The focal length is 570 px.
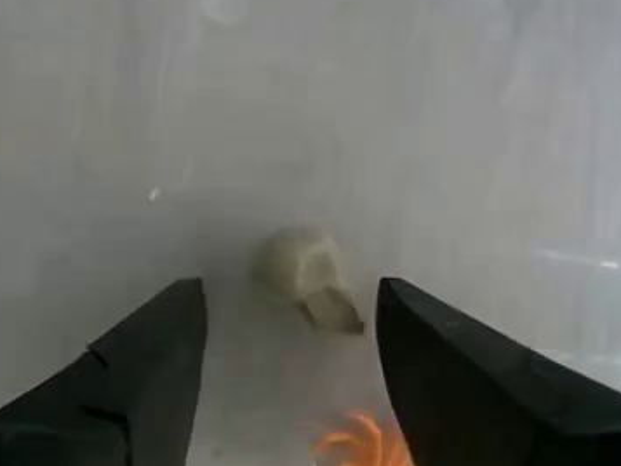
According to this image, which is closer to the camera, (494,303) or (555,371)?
(555,371)

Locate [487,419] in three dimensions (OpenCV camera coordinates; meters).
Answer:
(0.022, 0.023, 0.073)

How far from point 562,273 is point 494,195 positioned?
0.022m

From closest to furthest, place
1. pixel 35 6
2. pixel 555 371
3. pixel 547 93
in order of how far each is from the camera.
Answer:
pixel 555 371 < pixel 35 6 < pixel 547 93

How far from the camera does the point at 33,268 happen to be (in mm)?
101

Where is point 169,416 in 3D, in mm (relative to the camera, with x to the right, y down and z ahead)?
(-19, 25, 77)

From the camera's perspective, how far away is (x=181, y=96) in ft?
0.353

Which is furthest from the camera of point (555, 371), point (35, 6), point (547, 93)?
point (547, 93)

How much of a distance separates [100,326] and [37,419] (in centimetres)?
4.9

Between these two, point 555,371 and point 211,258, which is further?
point 211,258

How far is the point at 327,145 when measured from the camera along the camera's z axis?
0.114 metres

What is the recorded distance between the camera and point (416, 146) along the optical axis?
0.118 metres

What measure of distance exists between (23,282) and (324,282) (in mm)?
57

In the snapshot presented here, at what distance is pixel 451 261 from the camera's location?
0.119m

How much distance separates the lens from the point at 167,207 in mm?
107

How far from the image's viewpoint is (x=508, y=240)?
0.122 meters

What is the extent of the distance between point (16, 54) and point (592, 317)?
128 millimetres

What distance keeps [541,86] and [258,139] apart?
62mm

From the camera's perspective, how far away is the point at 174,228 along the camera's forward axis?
10.7cm

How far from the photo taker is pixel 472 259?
4.71 inches

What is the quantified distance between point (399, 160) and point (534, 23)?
0.142 feet

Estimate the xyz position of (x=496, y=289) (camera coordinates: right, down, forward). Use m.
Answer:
(0.038, 0.011, 0.121)

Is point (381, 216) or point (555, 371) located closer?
point (555, 371)
